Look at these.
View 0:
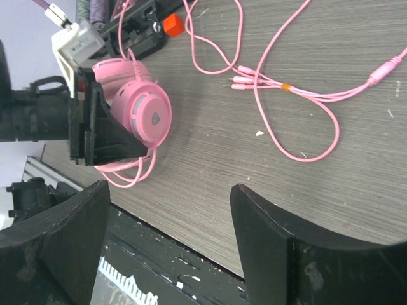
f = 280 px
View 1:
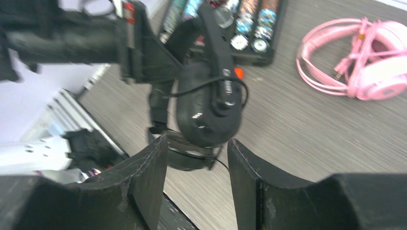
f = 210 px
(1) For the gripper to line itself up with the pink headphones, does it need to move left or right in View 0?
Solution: Left
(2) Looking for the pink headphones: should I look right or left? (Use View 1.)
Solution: Right
